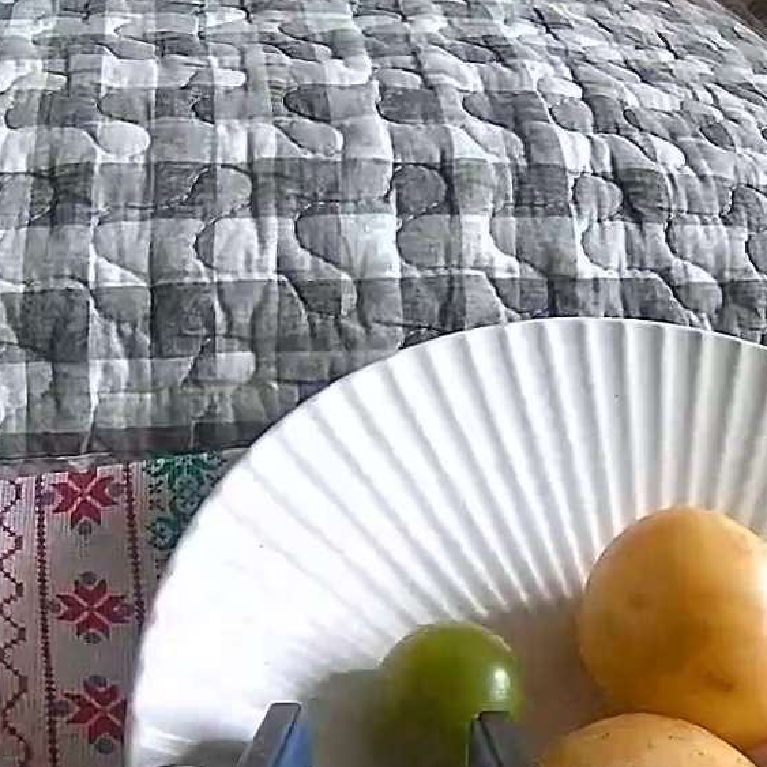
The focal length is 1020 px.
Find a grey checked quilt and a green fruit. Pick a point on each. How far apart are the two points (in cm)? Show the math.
Grey checked quilt: pixel (49, 135), depth ≈ 23.6 cm
Green fruit: pixel (443, 676), depth ≈ 17.3 cm
Difference in the image plane ≈ 15.5 cm
Depth difference = 23.6 − 17.3 = 6.3 cm
Straight-line distance = √(difference in the image plane² + depth difference²) = √(15.5² + 6.3²) = 16.7 cm
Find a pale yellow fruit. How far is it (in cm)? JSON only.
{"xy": [692, 621], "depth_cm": 17.4}
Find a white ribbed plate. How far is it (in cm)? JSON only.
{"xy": [466, 473], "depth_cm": 21.3}
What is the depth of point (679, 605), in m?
0.175
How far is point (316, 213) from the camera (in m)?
0.241
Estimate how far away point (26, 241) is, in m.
0.226
